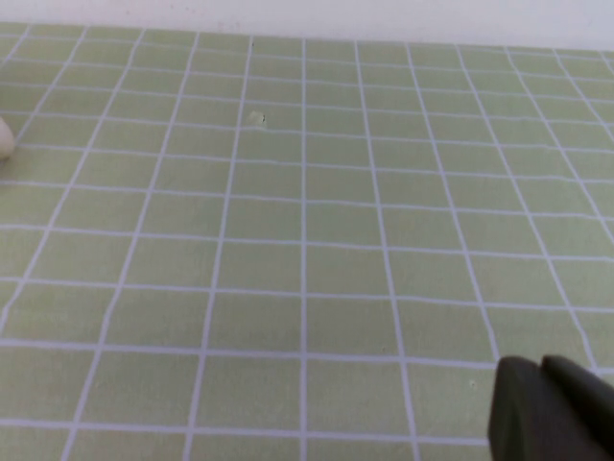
Query: What is the distance between the camera and point (437, 188)? Use a full sentence.
Result: From where the picture was taken, point (437, 188) is about 38.6cm away.
Query: Depth reading at point (241, 358)? Use a full sentence.
Result: As far as I can tell, point (241, 358) is 27.3cm from the camera.
Query: Tell me how far into the scene point (217, 373) sits, measured from the camera. Use a full sentence.
Result: From where the picture was taken, point (217, 373) is about 26.6cm away.
Query: How far into the scene is point (446, 364), counting from the camera? Use a full sentence.
Result: Point (446, 364) has a depth from the camera of 28.4cm.
Query: What's the z-distance of point (167, 254) from the camera? Use a full sentence.
Result: The range from the camera to point (167, 254) is 31.5cm.
Query: Between point (217, 373) and point (167, 254), what's the distance? Use a full sentence.
Result: The direct distance between point (217, 373) and point (167, 254) works out to 8.0cm.
Query: Point (376, 292) is how far from the camera? Use a full sentence.
Result: Relative to the camera, point (376, 292) sits at a depth of 31.3cm.
Query: Point (433, 373) — depth? Use a full sentence.
Result: As far as I can tell, point (433, 373) is 28.0cm from the camera.
